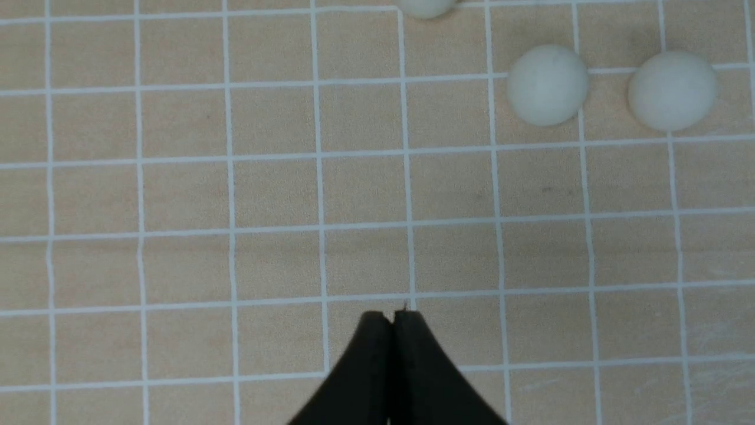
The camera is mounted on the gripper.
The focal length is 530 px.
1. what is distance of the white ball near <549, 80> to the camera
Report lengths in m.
0.254 meters.
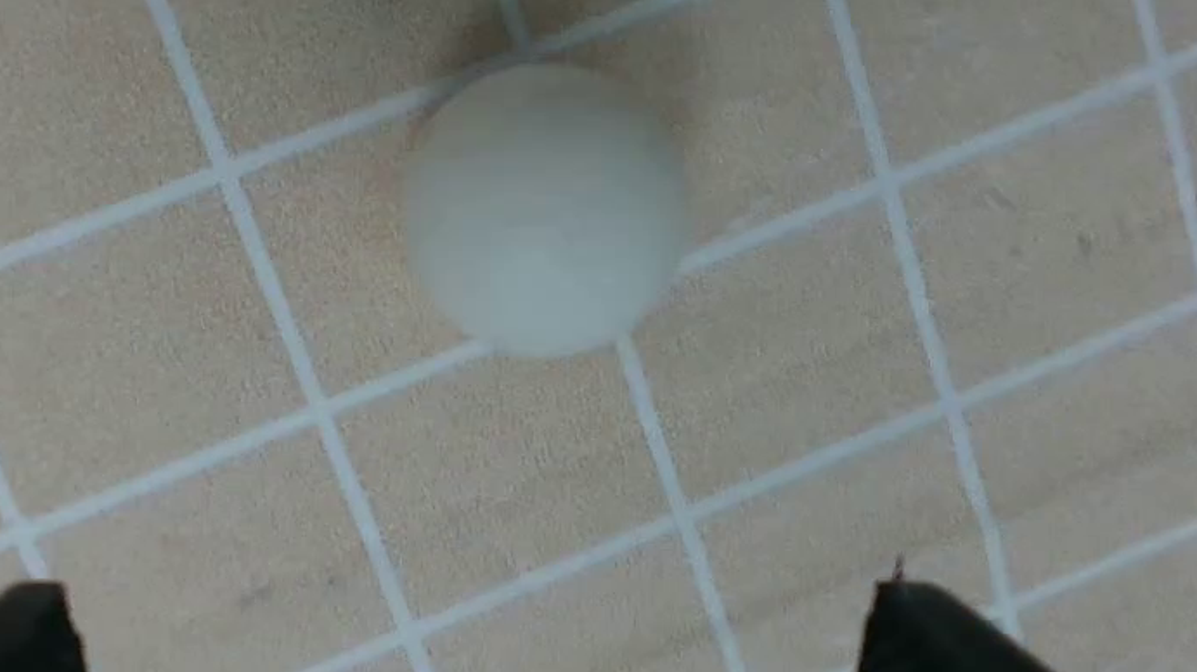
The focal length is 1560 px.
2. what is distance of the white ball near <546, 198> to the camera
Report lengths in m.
0.198 meters.
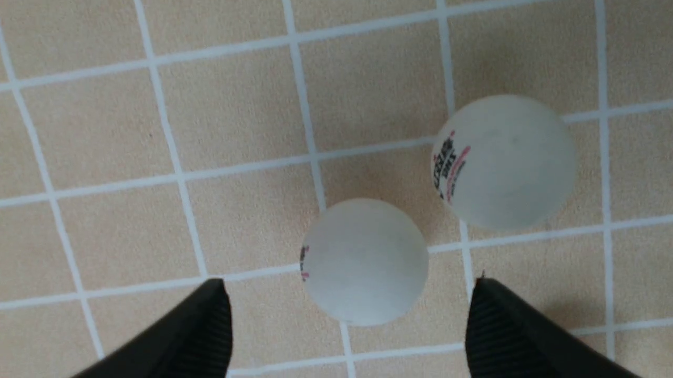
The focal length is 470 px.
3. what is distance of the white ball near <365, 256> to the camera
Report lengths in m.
0.132 meters.
